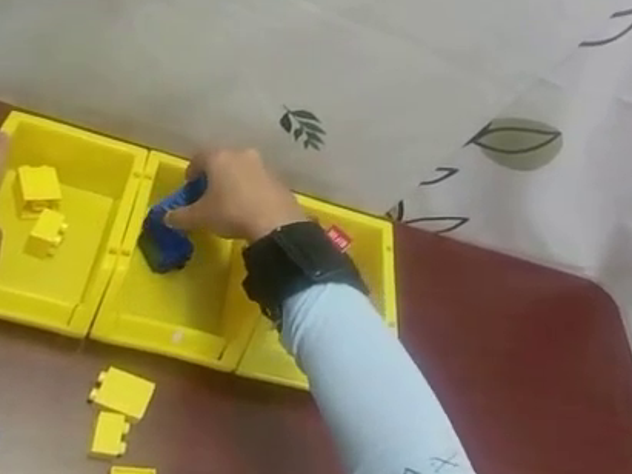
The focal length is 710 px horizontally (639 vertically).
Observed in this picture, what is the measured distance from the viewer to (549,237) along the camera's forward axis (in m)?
0.825

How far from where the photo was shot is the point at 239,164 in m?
0.521

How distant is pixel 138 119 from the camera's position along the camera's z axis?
2.225 ft

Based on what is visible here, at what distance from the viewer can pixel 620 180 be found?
750mm

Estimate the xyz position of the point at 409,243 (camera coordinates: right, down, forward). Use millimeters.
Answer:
(104, 7, 808)

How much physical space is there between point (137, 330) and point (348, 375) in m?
0.193

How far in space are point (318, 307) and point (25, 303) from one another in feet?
0.742

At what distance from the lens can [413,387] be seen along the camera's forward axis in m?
0.434

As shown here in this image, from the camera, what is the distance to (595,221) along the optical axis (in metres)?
0.804

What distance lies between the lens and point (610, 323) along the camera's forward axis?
83.1 centimetres

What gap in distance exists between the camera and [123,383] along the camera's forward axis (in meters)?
0.547

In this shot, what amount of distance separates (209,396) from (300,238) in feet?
0.660

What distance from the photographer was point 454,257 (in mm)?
813

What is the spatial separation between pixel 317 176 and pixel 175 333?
270mm

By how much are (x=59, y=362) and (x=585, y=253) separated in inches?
23.51

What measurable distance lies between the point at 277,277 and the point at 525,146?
13.58 inches

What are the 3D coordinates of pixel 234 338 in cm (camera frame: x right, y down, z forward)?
(-6.6, 8.9, 57.5)

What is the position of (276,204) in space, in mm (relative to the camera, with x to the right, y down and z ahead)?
(-27, -25, 481)
